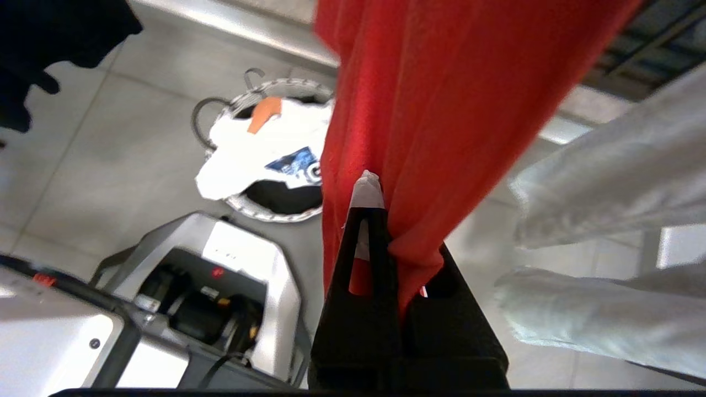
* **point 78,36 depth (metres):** 0.615
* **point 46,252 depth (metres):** 1.033
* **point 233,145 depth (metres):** 0.799
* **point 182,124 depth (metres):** 1.117
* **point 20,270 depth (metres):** 0.352
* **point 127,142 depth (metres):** 1.103
